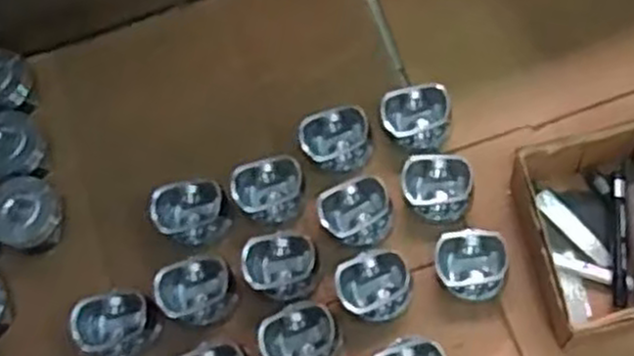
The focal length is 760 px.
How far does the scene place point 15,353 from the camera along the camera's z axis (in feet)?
2.869

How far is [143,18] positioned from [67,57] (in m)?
0.103

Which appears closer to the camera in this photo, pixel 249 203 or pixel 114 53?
pixel 249 203

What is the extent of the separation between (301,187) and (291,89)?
173 millimetres

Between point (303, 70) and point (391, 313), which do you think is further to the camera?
point (303, 70)

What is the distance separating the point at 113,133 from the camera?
97.3 cm

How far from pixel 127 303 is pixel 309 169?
0.782ft

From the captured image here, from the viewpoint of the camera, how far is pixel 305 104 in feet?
3.214

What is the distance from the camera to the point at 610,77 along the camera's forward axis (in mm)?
870

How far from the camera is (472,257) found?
2.639ft

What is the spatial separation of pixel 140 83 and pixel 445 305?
470 mm

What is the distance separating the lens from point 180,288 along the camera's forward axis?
0.850m

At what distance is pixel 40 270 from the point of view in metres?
0.909

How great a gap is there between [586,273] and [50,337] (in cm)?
57.2

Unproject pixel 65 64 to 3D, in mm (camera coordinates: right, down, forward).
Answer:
(-306, -141, 993)

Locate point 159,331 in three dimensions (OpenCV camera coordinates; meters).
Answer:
(-0.164, 0.163, 0.851)

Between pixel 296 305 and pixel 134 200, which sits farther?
pixel 134 200

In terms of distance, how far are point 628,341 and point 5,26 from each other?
0.783 metres

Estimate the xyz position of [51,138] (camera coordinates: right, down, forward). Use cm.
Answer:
(-31.7, -4.9, 98.1)

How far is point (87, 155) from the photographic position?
3.189ft

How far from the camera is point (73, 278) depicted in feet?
2.988
